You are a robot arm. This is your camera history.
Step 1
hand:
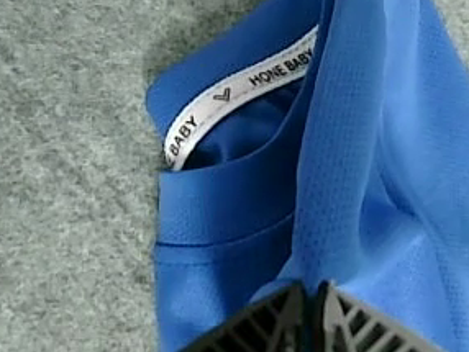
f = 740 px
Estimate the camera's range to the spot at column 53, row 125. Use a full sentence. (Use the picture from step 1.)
The depth at the spot at column 53, row 125 is 0.228 m.
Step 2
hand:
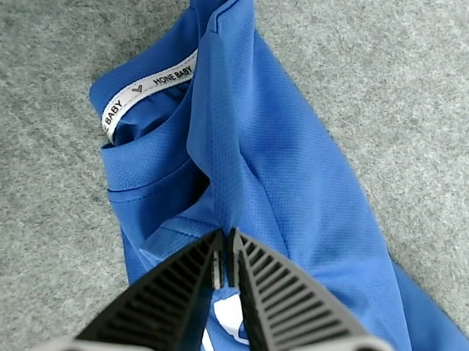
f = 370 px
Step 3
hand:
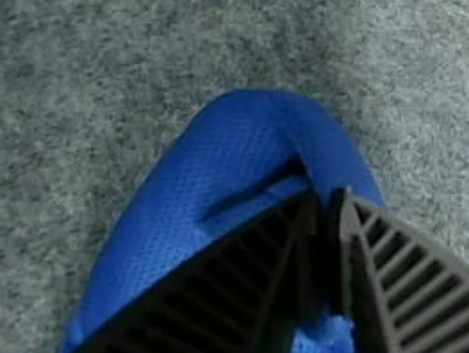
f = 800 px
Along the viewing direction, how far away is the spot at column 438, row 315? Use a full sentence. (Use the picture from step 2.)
The spot at column 438, row 315 sits 0.231 m from the camera.
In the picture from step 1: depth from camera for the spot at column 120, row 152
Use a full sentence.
Along the camera's viewing axis, the spot at column 120, row 152 is 0.229 m out.
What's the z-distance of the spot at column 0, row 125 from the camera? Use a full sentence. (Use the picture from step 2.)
Along the camera's viewing axis, the spot at column 0, row 125 is 0.189 m out.
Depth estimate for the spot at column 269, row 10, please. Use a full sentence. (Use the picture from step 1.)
The estimated depth of the spot at column 269, row 10 from the camera is 0.225 m.
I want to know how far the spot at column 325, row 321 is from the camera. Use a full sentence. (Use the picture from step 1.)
The spot at column 325, row 321 is at a depth of 0.121 m.
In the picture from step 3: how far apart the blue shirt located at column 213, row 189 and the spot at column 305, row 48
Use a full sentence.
Measured point to point, the blue shirt located at column 213, row 189 and the spot at column 305, row 48 are 0.068 m apart.
